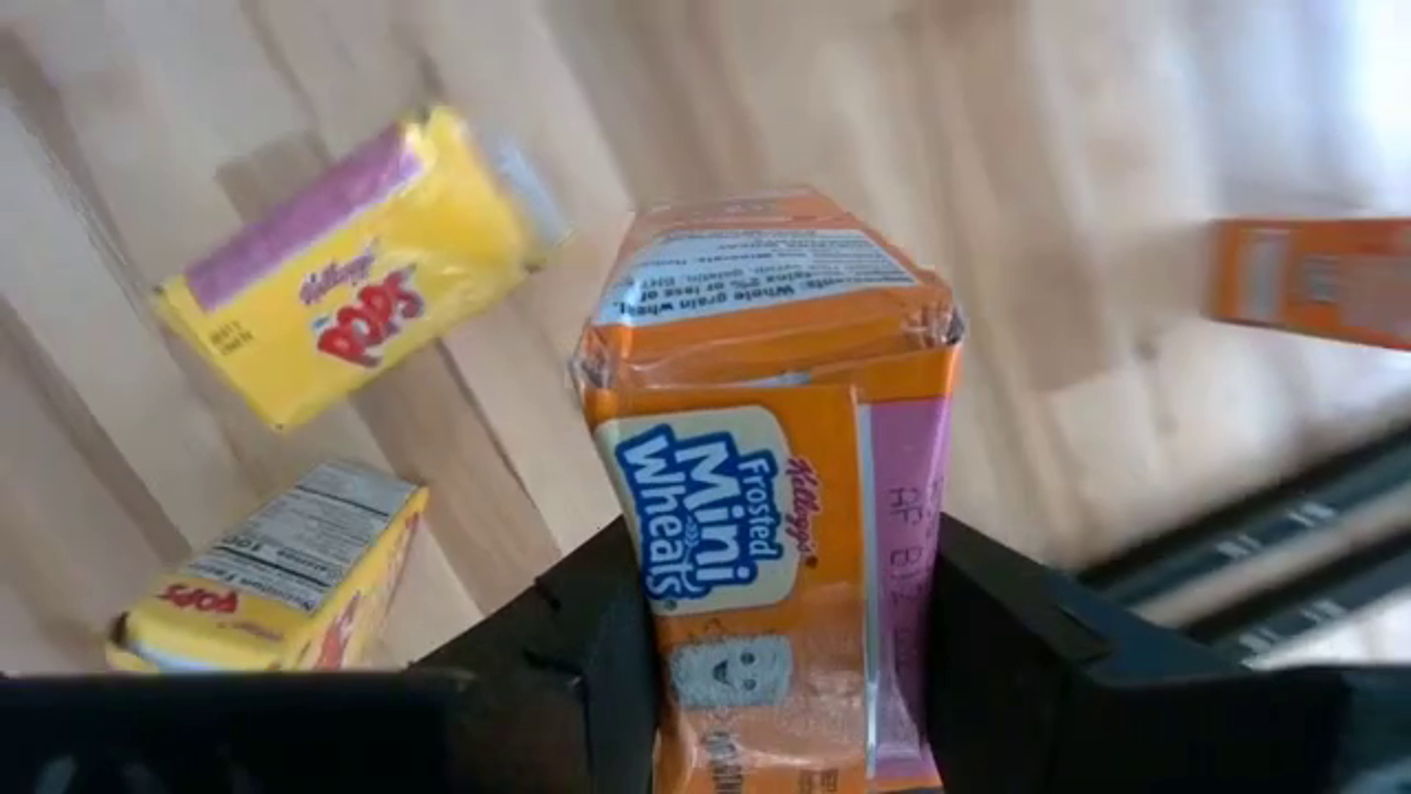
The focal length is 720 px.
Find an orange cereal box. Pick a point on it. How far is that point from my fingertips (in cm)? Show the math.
Where the fingertips would meet: pixel (788, 519), depth ≈ 10.9 cm
Orange cereal box: pixel (772, 345), depth ≈ 6.9 cm
Forward = object depth - fingertip depth = 6.9 - 10.9 = -4.0 cm
Right of the fingertips ≈ -0.5 cm
Down from the fingertips ≈ -2.4 cm
Total distance = √(forward² + right² + down²) = √((-4.0)² + (-0.5)² + (-2.4)²) = 4.7 cm
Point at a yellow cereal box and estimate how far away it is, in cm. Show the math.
Location: (413, 234)
Edge pixels: (309, 189), (418, 346)
Apparent size = √((418 - 309)² + (346 - 189)²) = 191 px
True size ≈ 3.9 cm
Depth = focal length · true size / apparent size = 720 · 3.9 / 191 = 14.7 cm
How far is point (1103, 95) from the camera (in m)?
0.281
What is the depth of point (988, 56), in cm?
27.2
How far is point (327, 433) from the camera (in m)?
0.283
